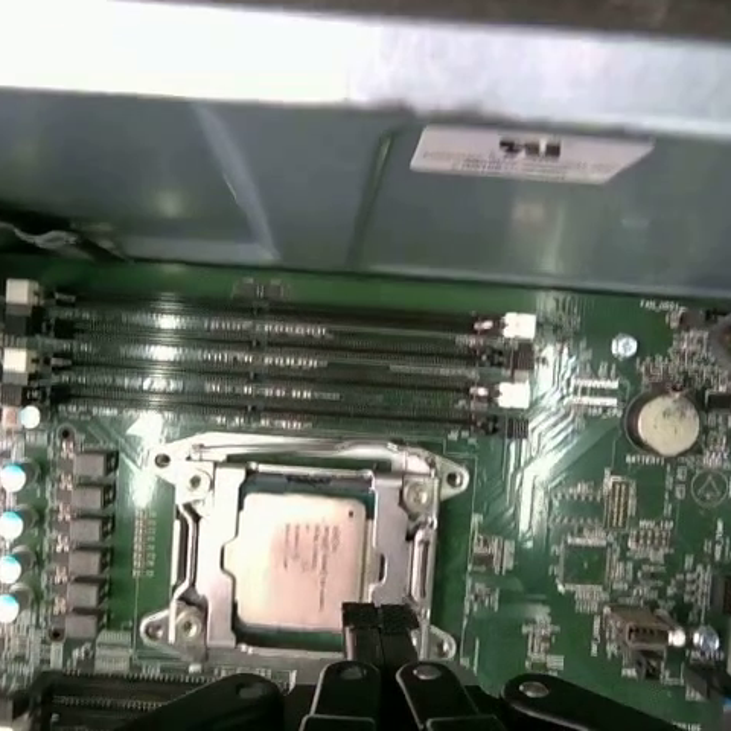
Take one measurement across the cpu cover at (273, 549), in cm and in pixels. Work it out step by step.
Real span ≈ 8.2 cm
Edge pixels: (174, 544), (434, 558)
Span in pixels = √((434 − 174)² + (558 − 544)²) = 260 px
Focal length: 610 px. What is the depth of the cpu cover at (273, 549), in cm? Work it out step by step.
Distance = focal length × real span / span in pixels = 610 × 8.2 / 260 = 19.2 cm
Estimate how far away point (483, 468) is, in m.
0.196
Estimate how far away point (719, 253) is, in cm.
13.4
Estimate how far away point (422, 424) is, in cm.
19.4
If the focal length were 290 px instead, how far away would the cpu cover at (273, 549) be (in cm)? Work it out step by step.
Distance = focal length × real span / span in pixels = 290 × 8.2 / 260 = 9.1 cm
